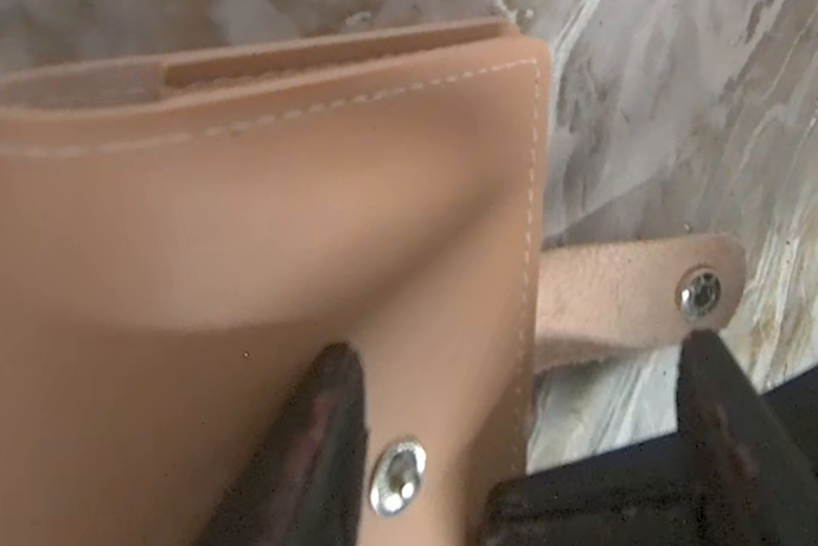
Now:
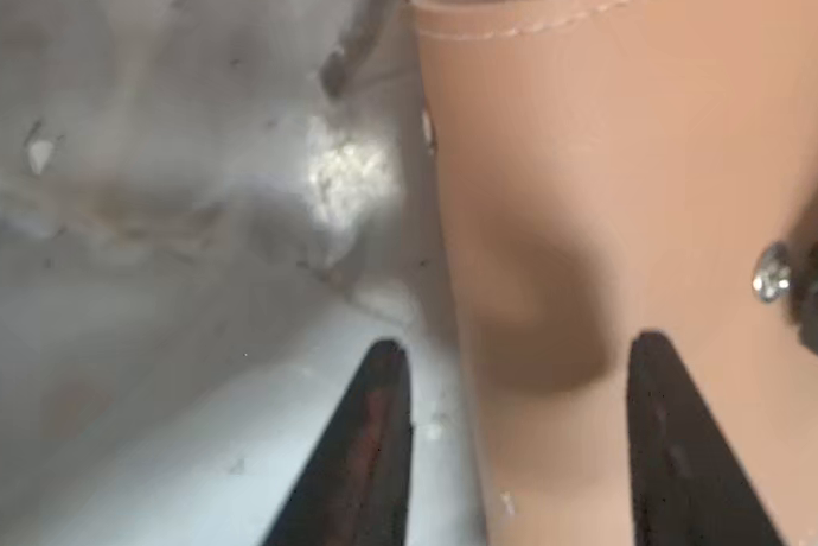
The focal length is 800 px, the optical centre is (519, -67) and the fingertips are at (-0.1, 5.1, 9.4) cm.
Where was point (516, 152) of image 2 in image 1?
[82, 302]
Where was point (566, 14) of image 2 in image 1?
[161, 135]
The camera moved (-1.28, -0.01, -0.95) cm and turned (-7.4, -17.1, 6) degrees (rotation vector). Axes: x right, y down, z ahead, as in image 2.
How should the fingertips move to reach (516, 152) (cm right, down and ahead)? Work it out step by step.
Match in image 1: (82, 302)
Lens distortion: small
Without the rotation = (82, 302) rotated by (7.4, 17.1, -6) degrees = (397, 180)
Parallax in x = 397 − 516 = -119 px
Pixels from centre = 397 − 519 = -122 px
Depth = (focal length × move right − pixels from centre × move ahead) / parallax = (800 × (-1.28) − (-122) × (-0.95)) / (-119) = (-1024 − 115.9) / (-119) = -1139.9 / (-119) = 9.6 cm
Right of the camera ≈ 0.0 cm
Down from the camera ≈ 2.4 cm
From the fingertips = (right, down, depth) − fingertips = (0.0, 2.4, 9.6) − (-0.1, 5.1, 9.4) = (0.1, -2.7, 0.2) cm
Between the fingers? no
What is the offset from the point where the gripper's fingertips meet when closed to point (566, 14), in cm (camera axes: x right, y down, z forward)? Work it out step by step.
Match in image 1: (161, 135)
Lens distortion: small
Without the rotation = (161, 135) rotated by (7.4, 17.1, -6) degrees = (441, 37)
Parallax in x = 441 − 566 = -125 px
Pixels from centre = 441 − 519 = -78 px
Depth = (focal length × move right − pixels from centre × move ahead) / parallax = (800 × (-1.28) − (-78) × (-0.95)) / (-125) = (-1024 − 74.1) / (-125) = -1098.1 / (-125) = 8.8 cm
Right of the camera = (x − centre x) × depth / focal length = (566 − 519) × 8.8 / 800 = 0.5 cm
Down from the camera = (y − centre y) × depth / focal length = (14 − (-67)) × 8.8 / 800 = 0.9 cm
From the fingertips = (right, down, depth) − fingertips = (0.5, 0.9, 8.8) − (-0.1, 5.1, 9.4) = (0.6, -4.2, -0.6) cm
Between the fingers? no
